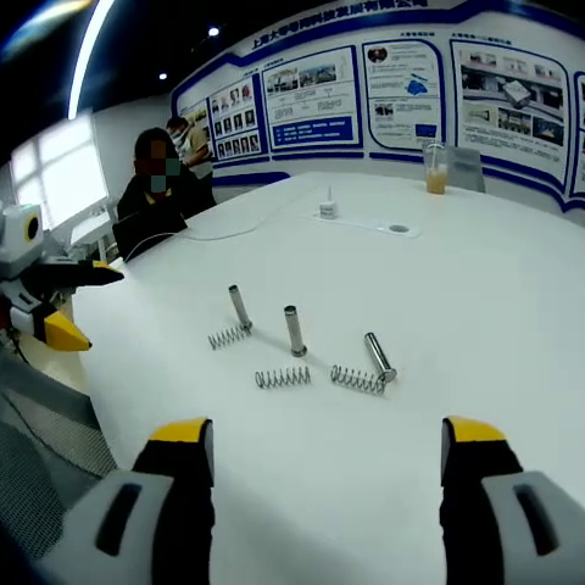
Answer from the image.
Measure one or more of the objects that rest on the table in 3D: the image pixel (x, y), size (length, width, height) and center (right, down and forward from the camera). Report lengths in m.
1. metal pin: [299, 349]; [0.013, 0.007, 0.057]; [0.002, 0.041, 0.250] m

